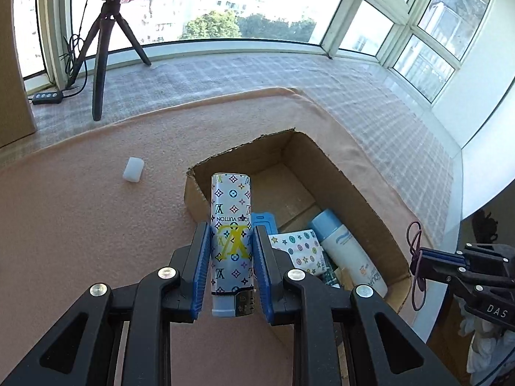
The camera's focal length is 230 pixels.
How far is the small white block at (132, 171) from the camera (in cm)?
27.6
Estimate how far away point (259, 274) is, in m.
0.089
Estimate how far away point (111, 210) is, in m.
0.231
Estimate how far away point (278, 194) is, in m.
0.295
